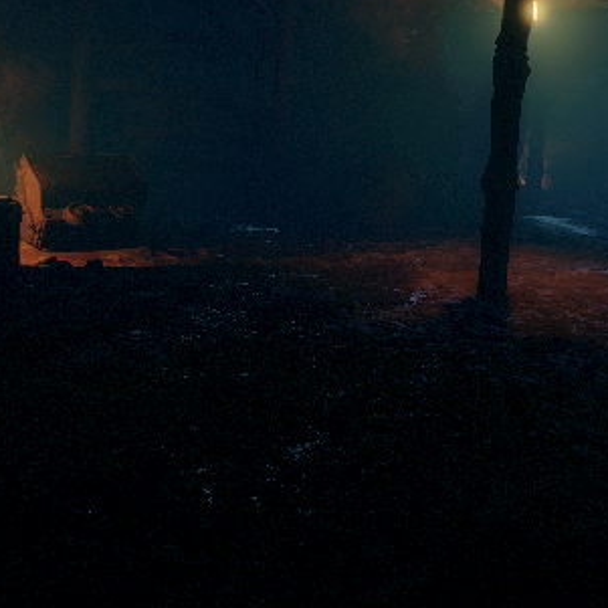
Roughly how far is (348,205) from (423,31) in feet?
12.9

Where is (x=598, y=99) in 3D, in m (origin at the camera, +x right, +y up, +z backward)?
(11.86, 8.14, -23.81)

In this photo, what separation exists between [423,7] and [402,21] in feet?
1.62

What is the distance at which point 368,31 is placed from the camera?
12.5m

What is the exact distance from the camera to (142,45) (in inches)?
457

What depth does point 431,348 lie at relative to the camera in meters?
5.19

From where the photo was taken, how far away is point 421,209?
14171mm

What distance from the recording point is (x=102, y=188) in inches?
370

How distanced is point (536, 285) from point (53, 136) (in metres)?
9.24

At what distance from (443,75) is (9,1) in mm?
8872

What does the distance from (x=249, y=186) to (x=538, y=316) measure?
22.6 ft

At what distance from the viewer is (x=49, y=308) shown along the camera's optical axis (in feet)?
20.0

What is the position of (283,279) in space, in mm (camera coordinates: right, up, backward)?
(-209, 320, -7930)

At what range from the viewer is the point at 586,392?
4.43 meters

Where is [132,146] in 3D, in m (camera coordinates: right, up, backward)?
(-3.47, 3.29, -13.59)

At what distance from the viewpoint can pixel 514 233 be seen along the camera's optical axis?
13443 mm

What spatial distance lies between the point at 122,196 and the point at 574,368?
22.8ft

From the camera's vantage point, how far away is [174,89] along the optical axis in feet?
39.0
